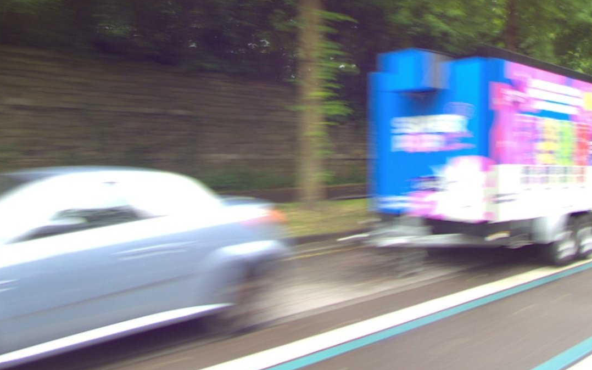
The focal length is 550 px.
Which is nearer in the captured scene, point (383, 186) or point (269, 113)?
point (383, 186)

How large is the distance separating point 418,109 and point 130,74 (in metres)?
8.35

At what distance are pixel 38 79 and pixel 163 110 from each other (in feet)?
10.1

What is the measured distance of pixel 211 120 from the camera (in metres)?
14.7

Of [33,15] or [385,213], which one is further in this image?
[33,15]

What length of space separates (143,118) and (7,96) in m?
3.16

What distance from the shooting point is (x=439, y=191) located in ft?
23.3

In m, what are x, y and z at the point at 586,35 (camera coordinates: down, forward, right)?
(-5.34, 20.43, 10.73)

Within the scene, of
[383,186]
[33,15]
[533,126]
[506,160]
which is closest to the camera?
[506,160]

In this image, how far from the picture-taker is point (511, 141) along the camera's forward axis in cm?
677

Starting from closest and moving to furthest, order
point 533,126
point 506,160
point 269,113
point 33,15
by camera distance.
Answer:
point 506,160, point 533,126, point 33,15, point 269,113

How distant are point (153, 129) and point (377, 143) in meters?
7.52

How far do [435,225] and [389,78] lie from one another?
1906 millimetres

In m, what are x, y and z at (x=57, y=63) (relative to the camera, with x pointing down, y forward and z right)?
(-2.63, 11.94, -5.41)

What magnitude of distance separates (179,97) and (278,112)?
3418mm

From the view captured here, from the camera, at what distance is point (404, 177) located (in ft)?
24.6

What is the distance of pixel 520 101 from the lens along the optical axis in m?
6.93

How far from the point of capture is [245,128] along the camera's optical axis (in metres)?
15.5

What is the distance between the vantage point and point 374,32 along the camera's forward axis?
1784 cm

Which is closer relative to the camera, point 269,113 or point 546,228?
point 546,228

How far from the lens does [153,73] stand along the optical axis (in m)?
13.6

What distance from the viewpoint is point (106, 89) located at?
12733 millimetres

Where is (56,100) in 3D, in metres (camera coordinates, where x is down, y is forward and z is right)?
(-1.83, 11.94, -5.38)
